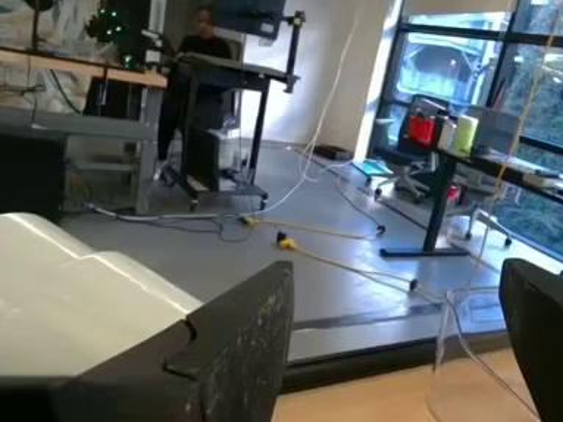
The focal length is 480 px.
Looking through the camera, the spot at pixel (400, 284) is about 285.5cm away.
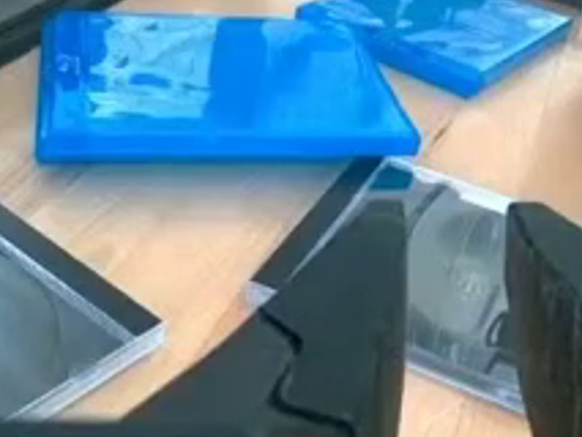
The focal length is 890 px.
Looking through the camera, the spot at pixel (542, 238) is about 9.5cm away.
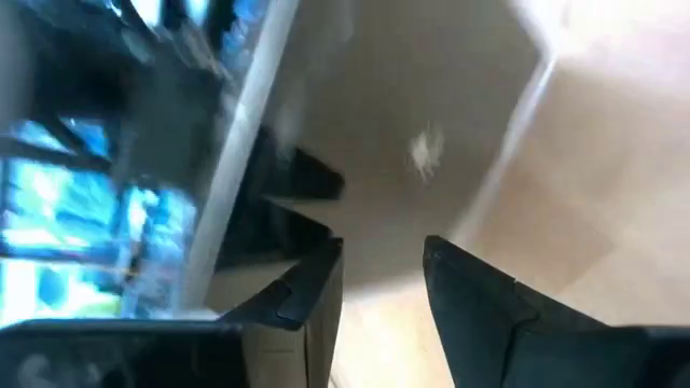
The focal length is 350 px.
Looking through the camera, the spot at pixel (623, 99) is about 13.4cm away.
